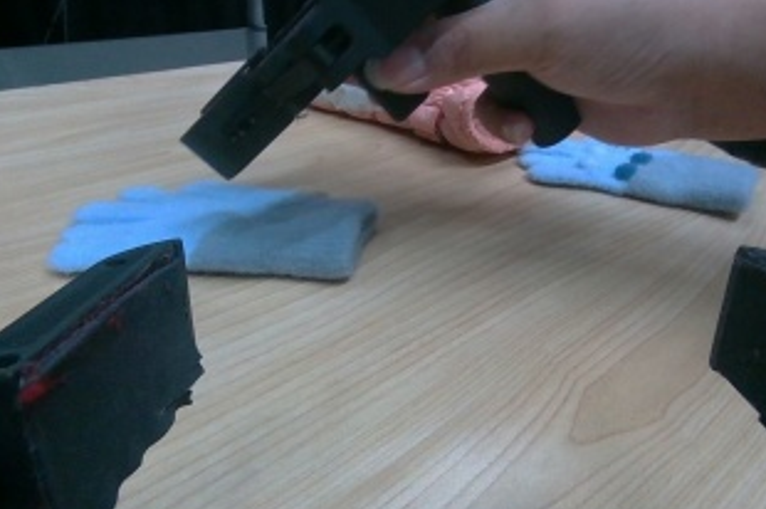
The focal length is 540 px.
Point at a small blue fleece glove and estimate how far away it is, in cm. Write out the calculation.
Location: (255, 231)
Edges: (71, 226), (370, 234)
Size in pixels = √((370 − 71)² + (234 − 226)²) = 299 px
Physical size ≈ 13.5 cm
Depth = focal length × physical size ÷ size in pixels = 540 × 13.5 ÷ 299 = 24.4 cm
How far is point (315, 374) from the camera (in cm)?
17.6
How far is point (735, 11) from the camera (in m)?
0.167
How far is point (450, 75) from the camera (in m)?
0.189
